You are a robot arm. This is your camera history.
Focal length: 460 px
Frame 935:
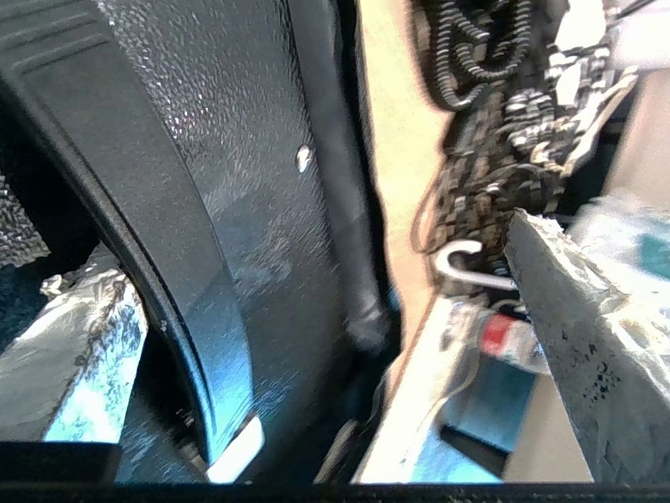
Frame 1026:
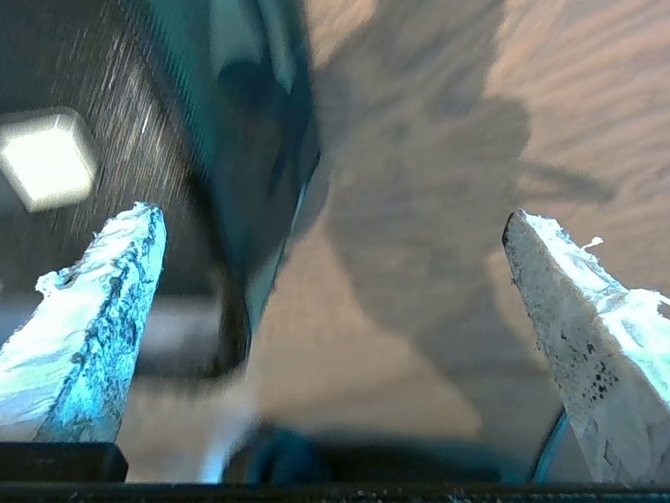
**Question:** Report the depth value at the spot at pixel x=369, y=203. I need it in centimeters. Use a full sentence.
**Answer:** The estimated depth of the spot at pixel x=369, y=203 from the camera is 29.7 cm.

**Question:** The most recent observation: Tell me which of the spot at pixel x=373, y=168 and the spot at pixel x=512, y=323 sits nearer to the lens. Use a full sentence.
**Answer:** When the spot at pixel x=373, y=168 and the spot at pixel x=512, y=323 are compared by distance to the camera, the closer is the spot at pixel x=373, y=168.

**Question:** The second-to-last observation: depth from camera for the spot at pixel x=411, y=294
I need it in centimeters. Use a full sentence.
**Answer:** The camera sees the spot at pixel x=411, y=294 at a depth of 55.8 cm.

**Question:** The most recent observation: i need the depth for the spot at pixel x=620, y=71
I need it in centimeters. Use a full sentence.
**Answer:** The spot at pixel x=620, y=71 appears at a camera distance of 23.1 cm.

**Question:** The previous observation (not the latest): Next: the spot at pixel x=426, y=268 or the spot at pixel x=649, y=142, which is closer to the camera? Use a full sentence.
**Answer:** Of the spot at pixel x=426, y=268 and the spot at pixel x=649, y=142, the one in front from the camera's view is the spot at pixel x=426, y=268.

